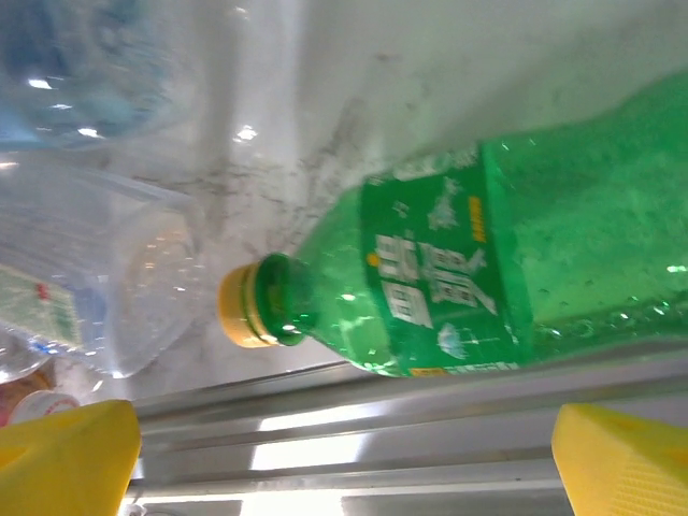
From the camera's perspective, is 'to the right of the green bottle at pixel x=514, y=252' a wrong description of where the yellow cap at pixel x=238, y=311 is?

yes

If the camera were pointing due north, would the yellow cap at pixel x=238, y=311 be west or east of the green bottle at pixel x=514, y=252?

west

If a background remover erased everything farther away than the nearer of the yellow cap at pixel x=238, y=311 and the green bottle at pixel x=514, y=252, would the yellow cap at pixel x=238, y=311 be erased?

yes

